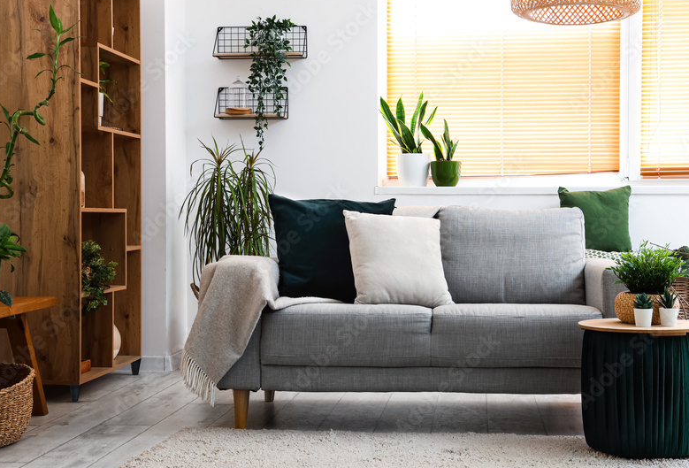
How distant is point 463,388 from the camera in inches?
106

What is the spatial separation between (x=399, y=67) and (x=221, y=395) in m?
2.29

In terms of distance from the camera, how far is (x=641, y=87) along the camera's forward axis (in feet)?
14.0

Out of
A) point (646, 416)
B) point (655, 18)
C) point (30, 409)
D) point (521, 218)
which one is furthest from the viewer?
point (655, 18)

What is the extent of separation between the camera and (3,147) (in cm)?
334

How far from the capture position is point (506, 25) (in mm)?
4460

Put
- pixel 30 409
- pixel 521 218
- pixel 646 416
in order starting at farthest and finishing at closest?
pixel 521 218
pixel 30 409
pixel 646 416

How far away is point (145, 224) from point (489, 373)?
2140 mm

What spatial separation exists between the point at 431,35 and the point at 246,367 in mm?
2621

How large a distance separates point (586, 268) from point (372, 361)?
3.47 feet

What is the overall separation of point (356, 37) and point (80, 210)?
189 centimetres

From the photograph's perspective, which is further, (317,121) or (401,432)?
(317,121)

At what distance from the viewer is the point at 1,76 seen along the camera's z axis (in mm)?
3341

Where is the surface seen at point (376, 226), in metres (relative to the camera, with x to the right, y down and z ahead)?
(0.13, -0.03, 3.07)

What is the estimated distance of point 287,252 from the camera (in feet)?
10.3

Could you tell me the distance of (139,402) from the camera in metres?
3.28

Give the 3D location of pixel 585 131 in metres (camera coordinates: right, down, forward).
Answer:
(1.44, -0.61, 4.42)

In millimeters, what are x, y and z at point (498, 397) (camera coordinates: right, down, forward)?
(705, 750, 3402)

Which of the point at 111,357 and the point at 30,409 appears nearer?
the point at 30,409

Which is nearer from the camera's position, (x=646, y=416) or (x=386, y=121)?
(x=646, y=416)

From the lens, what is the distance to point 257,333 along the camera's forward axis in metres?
2.77

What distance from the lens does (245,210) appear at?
13.3 ft

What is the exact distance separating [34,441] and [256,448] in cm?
82
